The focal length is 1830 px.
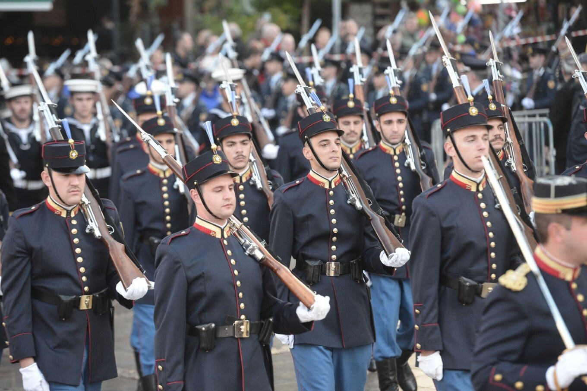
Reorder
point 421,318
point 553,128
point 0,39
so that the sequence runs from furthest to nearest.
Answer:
point 0,39 > point 553,128 > point 421,318

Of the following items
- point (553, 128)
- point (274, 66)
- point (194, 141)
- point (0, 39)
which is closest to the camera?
point (553, 128)

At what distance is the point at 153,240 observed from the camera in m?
15.3

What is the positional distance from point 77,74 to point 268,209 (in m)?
19.0

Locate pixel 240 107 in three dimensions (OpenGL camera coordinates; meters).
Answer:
(-0.65, 1.07, -22.37)

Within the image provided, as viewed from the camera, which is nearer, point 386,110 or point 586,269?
point 586,269

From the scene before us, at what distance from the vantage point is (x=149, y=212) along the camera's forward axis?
15.5m

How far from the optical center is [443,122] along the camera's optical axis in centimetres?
1141

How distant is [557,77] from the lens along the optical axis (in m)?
24.7

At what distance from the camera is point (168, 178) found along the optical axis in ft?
52.0

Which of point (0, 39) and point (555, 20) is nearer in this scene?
point (555, 20)

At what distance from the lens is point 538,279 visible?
7.14 meters

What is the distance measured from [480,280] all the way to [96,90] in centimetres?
1331

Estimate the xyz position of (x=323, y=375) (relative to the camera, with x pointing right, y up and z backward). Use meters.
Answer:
(0.18, -1.12, -11.39)

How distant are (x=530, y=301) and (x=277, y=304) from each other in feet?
10.7

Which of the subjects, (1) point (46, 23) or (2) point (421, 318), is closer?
(2) point (421, 318)

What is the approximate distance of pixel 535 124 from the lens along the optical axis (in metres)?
21.2

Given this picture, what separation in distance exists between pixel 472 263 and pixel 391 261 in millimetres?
865

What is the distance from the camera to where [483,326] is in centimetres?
734

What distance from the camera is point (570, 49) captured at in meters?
15.8

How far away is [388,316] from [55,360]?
13.7 ft

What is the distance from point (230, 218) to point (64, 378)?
167 cm

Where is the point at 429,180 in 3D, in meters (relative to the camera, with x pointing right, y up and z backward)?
(1.15, 0.13, -15.43)
